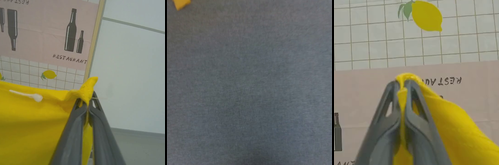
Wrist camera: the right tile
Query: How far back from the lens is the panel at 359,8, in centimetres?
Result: ~60.0 cm
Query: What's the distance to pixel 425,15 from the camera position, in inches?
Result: ~23.9 in
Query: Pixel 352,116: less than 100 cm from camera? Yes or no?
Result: Yes
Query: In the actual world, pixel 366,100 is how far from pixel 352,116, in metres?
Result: ~0.055 m
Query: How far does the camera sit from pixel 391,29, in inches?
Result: ~23.7 in
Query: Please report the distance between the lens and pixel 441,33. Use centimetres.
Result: ~60.6 cm
